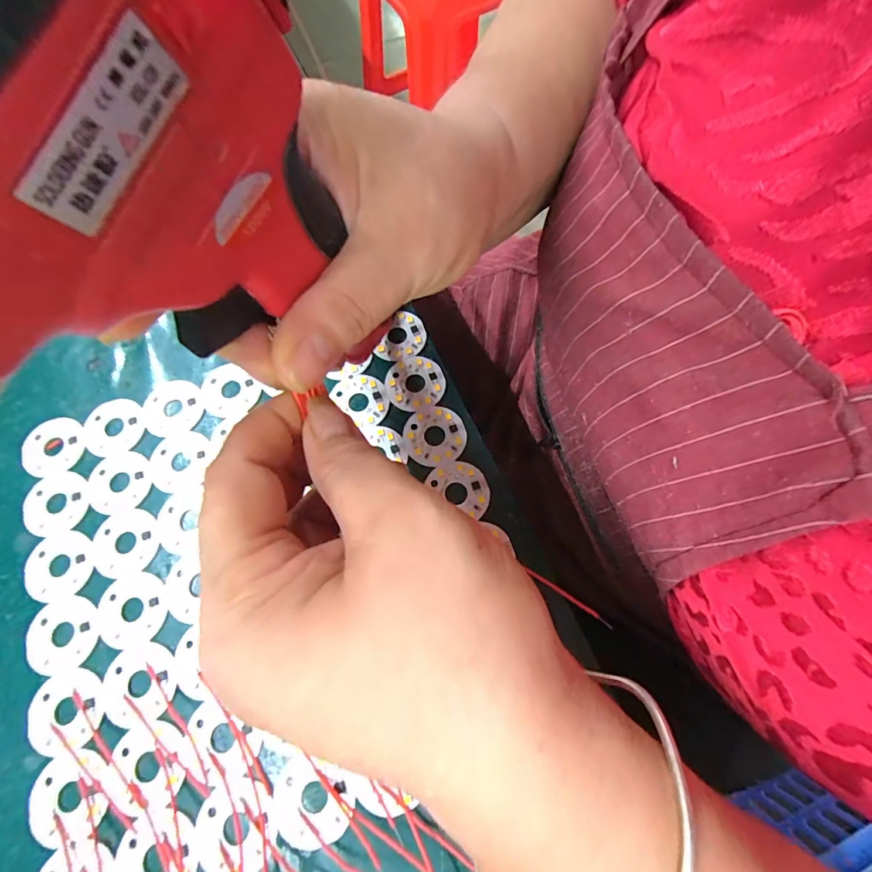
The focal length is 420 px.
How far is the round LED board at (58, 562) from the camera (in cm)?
19.3
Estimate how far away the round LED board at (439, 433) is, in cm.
20.7
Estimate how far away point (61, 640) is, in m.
0.182
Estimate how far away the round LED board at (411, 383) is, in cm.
21.6
